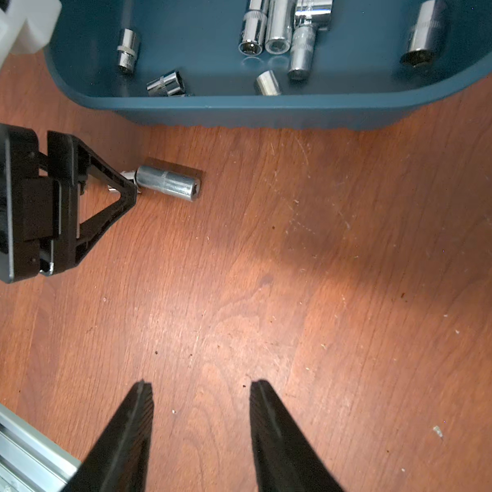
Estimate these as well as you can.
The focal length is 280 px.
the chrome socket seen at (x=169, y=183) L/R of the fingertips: left
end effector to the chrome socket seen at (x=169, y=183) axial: 13.7 cm
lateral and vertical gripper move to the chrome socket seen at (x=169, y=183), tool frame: left: 2.9 cm, then up: 3.4 cm
